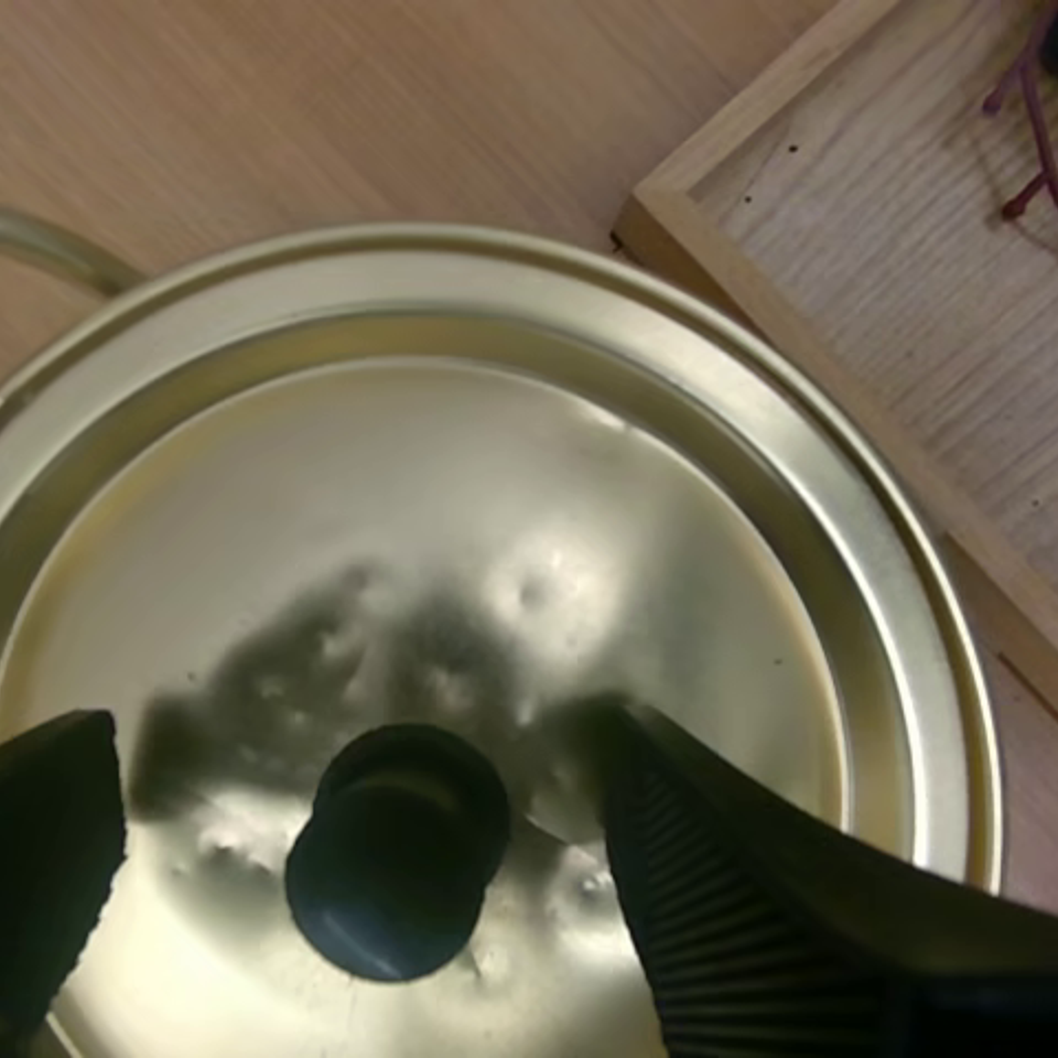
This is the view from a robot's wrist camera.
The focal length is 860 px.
I'd like the distance from the camera to the black knob. Give it in cm. Number only.

9.8

Does the black knob fit in 1.1 cm of space side to side? Answer yes or no.

no

How much distance lies between the lid at [459, 532] and the black knob at [395, 856], point to point, in cm? Number only.

4.9

What is the depth value of the lid, in cm? Number only.

12.9

The black knob length, in cm? Number only.

3.3

